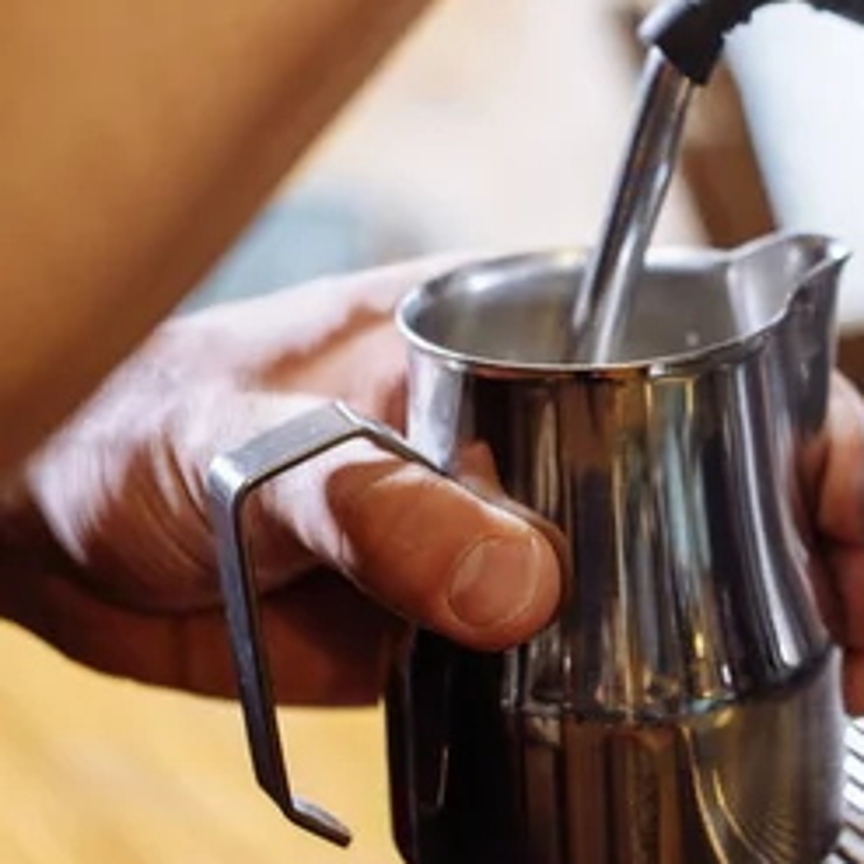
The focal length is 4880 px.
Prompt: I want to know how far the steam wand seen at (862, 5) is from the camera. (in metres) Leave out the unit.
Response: 0.896

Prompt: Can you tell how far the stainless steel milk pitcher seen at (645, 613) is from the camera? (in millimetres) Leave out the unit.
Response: 850

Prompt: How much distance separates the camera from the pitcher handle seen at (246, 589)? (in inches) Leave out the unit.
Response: 33.2

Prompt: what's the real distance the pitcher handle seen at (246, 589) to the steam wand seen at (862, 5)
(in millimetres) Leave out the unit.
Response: 156

